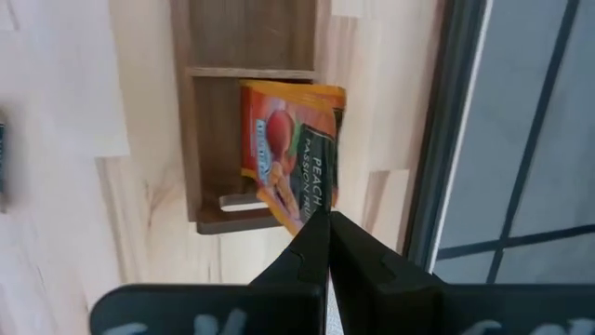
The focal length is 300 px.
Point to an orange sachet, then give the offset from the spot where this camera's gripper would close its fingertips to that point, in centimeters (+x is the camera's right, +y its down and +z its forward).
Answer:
(293,148), offset (-1.3, -2.7, 1.8)

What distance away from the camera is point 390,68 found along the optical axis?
231 millimetres

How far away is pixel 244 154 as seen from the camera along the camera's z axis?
0.621 feet

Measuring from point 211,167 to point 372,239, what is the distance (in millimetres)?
146

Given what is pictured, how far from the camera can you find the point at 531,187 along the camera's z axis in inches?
64.41

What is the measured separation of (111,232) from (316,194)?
168 millimetres

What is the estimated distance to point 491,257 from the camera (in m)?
1.731

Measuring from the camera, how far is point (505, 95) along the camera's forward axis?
1.363m

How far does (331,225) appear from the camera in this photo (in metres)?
0.093

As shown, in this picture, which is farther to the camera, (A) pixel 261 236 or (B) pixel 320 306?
(A) pixel 261 236

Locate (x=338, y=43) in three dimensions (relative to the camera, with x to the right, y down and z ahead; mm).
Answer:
(28, -89, 213)

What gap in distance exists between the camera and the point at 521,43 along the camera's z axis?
1.296 m

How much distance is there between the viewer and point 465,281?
5.672 feet

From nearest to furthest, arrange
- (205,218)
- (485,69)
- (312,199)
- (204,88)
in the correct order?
(312,199), (205,218), (204,88), (485,69)

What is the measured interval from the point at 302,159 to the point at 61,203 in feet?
0.558

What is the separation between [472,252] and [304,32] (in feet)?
6.001

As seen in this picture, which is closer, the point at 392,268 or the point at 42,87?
the point at 392,268

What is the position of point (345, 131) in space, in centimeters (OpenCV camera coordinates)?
(3.6, -3.0, 23.7)
